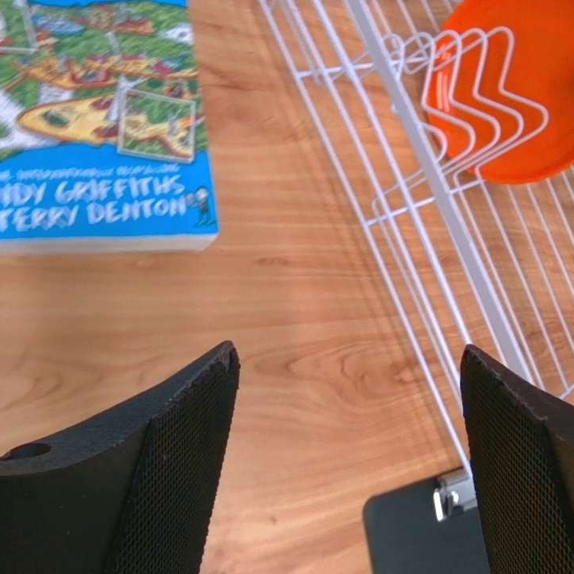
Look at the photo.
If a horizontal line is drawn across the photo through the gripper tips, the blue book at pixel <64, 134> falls above it.
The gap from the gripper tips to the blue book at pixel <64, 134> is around 20.7cm.
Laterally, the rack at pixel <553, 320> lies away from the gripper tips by 18.7cm to the right.
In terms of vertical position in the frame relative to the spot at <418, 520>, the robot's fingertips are further up.
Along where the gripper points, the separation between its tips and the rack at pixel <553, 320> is 20.7cm.
